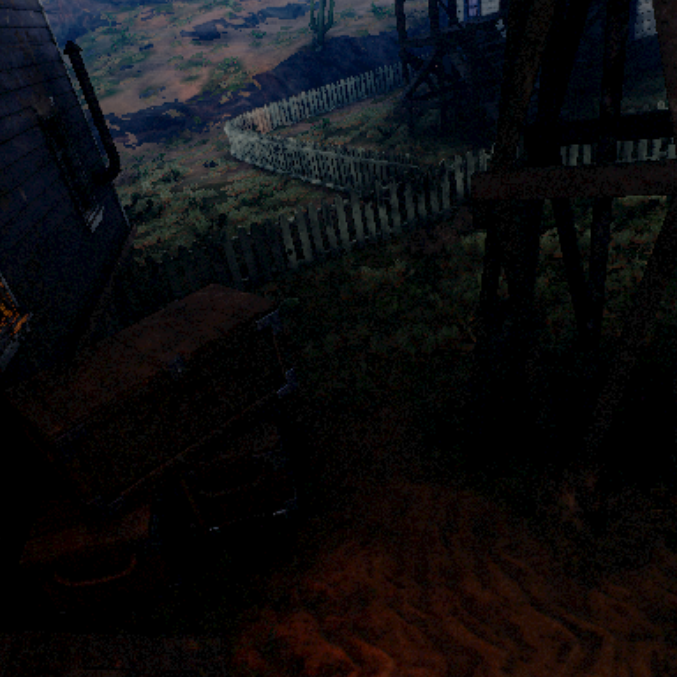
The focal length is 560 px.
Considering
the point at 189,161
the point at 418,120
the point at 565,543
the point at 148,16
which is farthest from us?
the point at 148,16

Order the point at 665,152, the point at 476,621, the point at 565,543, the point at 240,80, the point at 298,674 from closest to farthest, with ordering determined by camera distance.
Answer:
the point at 298,674 < the point at 476,621 < the point at 565,543 < the point at 665,152 < the point at 240,80

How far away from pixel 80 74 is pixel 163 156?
47.4ft

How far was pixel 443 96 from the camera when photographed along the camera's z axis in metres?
15.1

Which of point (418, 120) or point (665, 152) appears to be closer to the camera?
point (665, 152)

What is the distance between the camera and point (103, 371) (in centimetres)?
417

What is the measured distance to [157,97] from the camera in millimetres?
27379

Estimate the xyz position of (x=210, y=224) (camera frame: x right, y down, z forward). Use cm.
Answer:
(-284, -241, 1250)

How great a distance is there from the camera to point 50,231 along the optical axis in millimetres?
6736

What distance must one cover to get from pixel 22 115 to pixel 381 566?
22.1ft

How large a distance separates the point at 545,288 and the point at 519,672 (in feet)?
17.7

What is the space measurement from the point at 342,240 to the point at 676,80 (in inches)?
272

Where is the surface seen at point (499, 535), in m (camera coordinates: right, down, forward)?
(1.21, 1.51, 4.24)

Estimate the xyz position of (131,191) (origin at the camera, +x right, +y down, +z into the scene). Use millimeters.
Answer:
(-6879, -4735, 18775)

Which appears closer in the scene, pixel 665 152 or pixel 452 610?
pixel 452 610

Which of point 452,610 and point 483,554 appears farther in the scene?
point 483,554

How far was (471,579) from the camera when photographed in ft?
12.5

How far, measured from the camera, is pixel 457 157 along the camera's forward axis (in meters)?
10.3

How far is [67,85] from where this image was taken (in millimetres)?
9185

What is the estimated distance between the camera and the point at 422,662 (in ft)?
10.8

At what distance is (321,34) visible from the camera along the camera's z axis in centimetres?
2658

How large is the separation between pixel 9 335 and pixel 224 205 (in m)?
9.89

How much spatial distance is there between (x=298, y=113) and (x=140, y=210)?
1035 centimetres
